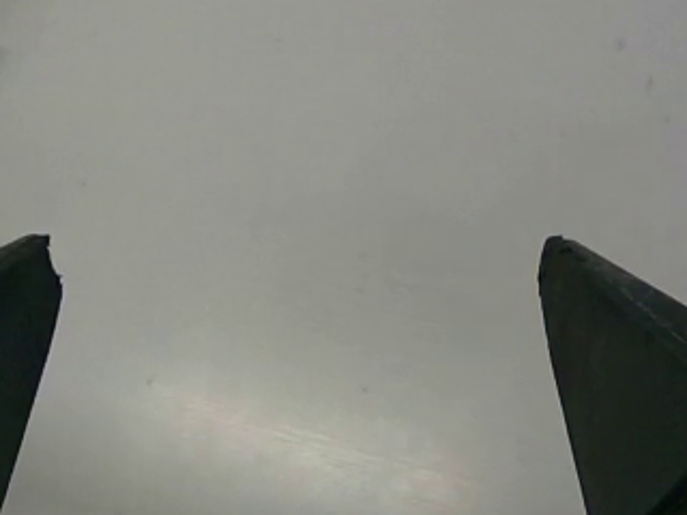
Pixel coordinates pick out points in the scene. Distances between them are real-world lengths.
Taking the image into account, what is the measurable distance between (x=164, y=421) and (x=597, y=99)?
34.8 centimetres

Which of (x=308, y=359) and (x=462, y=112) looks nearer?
(x=308, y=359)

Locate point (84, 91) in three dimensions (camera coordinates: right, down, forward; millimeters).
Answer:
(-216, -139, 688)

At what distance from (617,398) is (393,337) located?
41.2cm

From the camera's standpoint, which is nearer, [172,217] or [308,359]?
[308,359]

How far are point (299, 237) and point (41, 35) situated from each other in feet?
1.126

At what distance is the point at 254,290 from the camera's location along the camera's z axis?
56.6 centimetres

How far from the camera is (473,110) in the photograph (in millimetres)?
571

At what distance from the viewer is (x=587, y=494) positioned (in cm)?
12.6

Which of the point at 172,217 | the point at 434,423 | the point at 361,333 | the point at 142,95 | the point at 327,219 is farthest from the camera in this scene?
the point at 142,95

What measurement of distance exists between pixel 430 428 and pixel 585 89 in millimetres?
242

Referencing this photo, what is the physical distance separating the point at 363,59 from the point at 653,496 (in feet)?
1.779

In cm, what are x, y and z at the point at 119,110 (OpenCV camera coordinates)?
(-18.1, -11.8, 66.7)

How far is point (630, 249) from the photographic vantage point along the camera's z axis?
50.2 centimetres

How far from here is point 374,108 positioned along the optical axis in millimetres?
595

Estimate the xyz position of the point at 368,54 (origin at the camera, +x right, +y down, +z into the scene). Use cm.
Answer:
(1.8, -15.1, 61.6)

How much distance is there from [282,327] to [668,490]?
458 millimetres

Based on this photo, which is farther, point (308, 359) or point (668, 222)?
point (308, 359)

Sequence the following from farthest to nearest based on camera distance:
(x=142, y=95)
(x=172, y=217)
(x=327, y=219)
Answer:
(x=142, y=95) → (x=172, y=217) → (x=327, y=219)

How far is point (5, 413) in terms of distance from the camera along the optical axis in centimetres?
13.0

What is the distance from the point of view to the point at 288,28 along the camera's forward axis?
0.649 m

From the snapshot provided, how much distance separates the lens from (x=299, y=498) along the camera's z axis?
50.4cm

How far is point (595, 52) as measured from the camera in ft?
1.838
